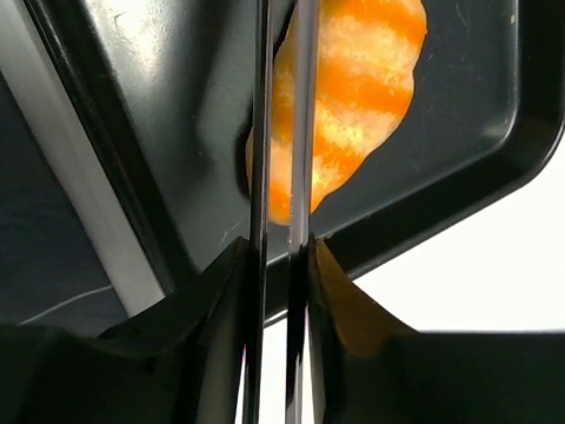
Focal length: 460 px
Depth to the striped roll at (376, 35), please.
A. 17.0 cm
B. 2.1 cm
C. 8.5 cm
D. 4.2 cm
A
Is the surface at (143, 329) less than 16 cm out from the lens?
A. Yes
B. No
A
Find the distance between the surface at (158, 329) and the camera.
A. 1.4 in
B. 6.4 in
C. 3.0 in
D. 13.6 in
C
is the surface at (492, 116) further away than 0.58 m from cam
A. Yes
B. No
B
